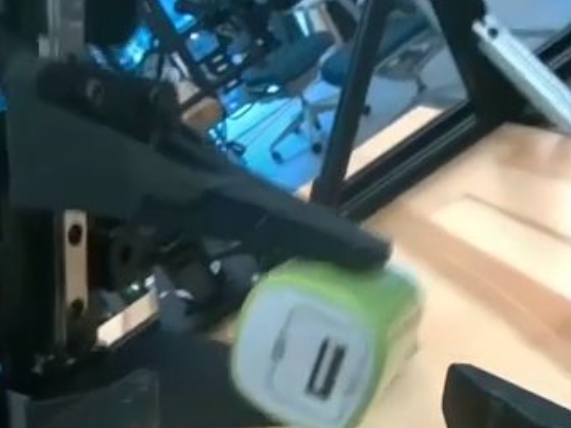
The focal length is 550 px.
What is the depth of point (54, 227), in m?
0.14
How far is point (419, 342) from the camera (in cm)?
39.5
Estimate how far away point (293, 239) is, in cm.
11.2
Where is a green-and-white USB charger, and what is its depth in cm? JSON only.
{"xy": [325, 344], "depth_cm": 9.8}
